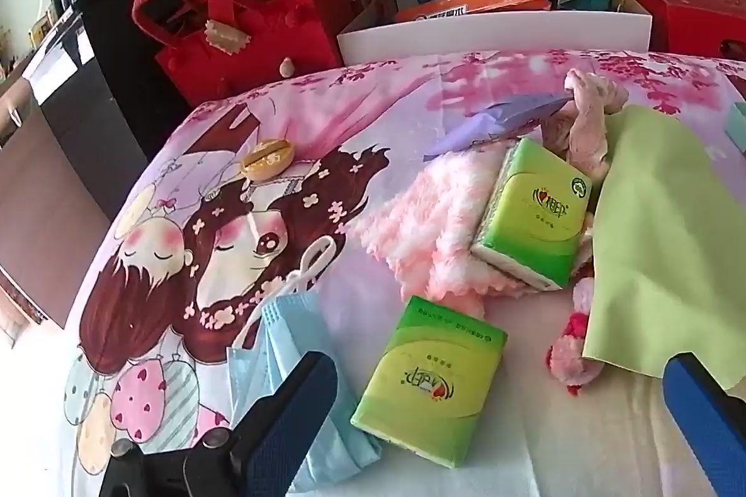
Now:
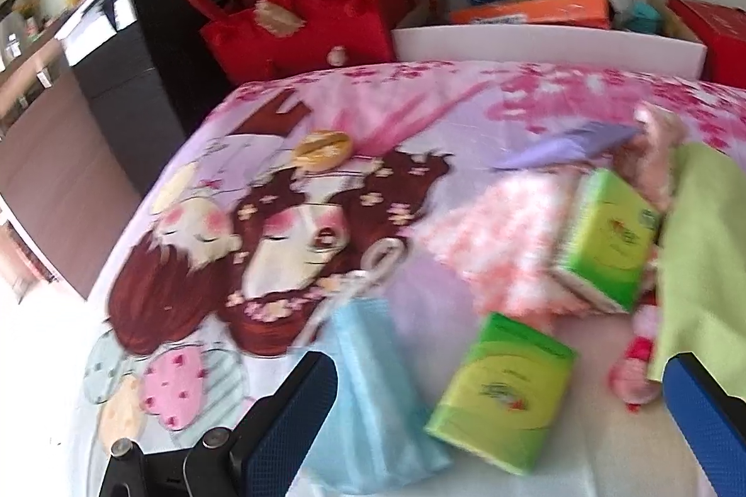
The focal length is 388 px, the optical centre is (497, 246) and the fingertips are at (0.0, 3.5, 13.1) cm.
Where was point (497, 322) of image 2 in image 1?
[418, 307]
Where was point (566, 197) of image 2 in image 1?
[488, 172]
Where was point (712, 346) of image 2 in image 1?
[650, 313]
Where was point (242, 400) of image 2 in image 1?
[196, 408]
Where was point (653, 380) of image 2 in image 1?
[587, 357]
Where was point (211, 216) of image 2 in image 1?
[168, 234]
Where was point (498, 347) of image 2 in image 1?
[418, 332]
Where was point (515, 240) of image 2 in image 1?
[438, 222]
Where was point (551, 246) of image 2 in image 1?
[471, 223]
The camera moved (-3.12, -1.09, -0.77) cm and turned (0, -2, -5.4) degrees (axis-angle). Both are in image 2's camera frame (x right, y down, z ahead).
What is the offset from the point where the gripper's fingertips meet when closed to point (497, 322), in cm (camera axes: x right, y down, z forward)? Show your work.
In image 1: (418, 307)
Lens distortion: small
With the camera's turn undone = (418, 307) rotated by (0, 2, 5.4) degrees = (427, 300)
Shift in x = 427 - 497 = -70 px
Pixels from centre = 427 - 497 = -70 px
Depth = (focal length · move right - pixels from centre · move ahead) / shift = (388 · (-3.12) - (-70) · (-0.77)) / (-70) = (-1210.56 - 53.9) / (-70) = -1264.46 / (-70) = 18.1 cm
Right of the camera = (x - centre x) · depth / focal length = (497 - 497) · 18.1 / 388 = 0.0 cm
Down from the camera = (y - centre y) · depth / focal length = (322 - 246) · 18.1 / 388 = 3.5 cm
From the fingertips = (right, down, depth) - fingertips = (0.0, 3.5, 18.1) - (0.0, 3.5, 13.1) = (0.0, 0.0, 5.0) cm
If I closed now, would that point be between the fingertips? no
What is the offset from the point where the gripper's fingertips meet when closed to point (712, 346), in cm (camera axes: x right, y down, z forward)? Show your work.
In image 1: (650, 313)
Lens distortion: too large to triangulate
Estimated depth ≈ 14.3 cm
Right of the camera ≈ 9.2 cm
Down from the camera ≈ 4.3 cm
From the fingertips = (right, down, depth) - fingertips = (9.2, 4.3, 14.3) - (0.0, 3.5, 13.1) = (9.2, 0.8, 1.2) cm
If I closed now, would that point be between the fingertips? no
